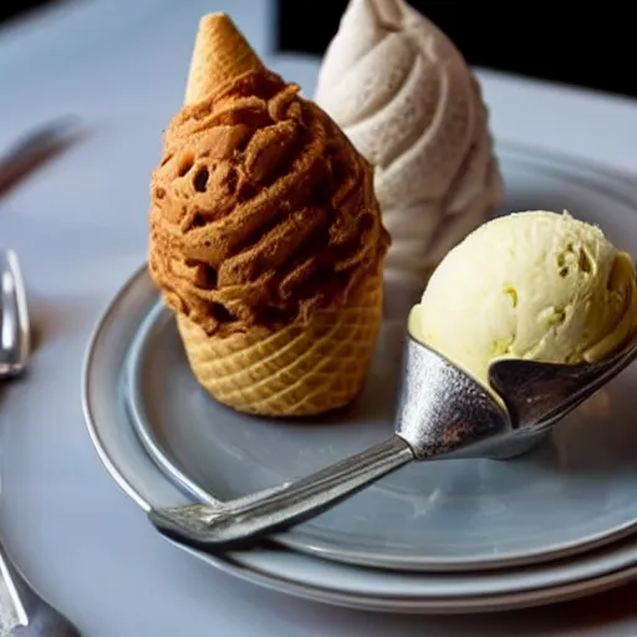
Actual length of the ice cream cone at <263, 346>, please. Measure in meters. Return JSON.
=> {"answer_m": 0.132}
Need depth of the ice cream cone at <263, 346> from the camera. Measure in meters. Return JSON.
=> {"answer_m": 0.564}
Hey, how wide's the ice cream cone at <263, 346> (meters)? Return JSON.
=> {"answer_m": 0.073}
